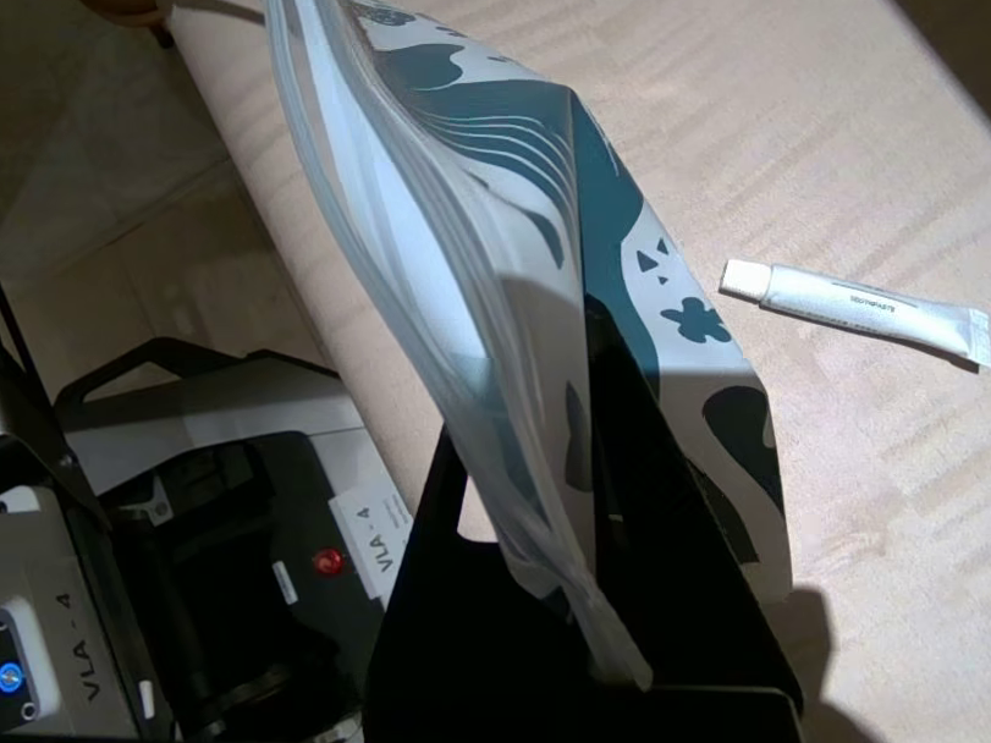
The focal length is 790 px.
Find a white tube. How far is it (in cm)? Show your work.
Position in the image: (852, 306)
Edges: (725, 269), (990, 341)
Span in pixels = √((990 - 725)² + (341 - 269)²) = 275 px
True span ≈ 7.5 cm
Distance = focal length × true span / span in pixels = 790 × 7.5 / 275 = 21.5 cm
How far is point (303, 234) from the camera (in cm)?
27.3
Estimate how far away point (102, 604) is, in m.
0.471
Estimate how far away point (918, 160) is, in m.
0.237
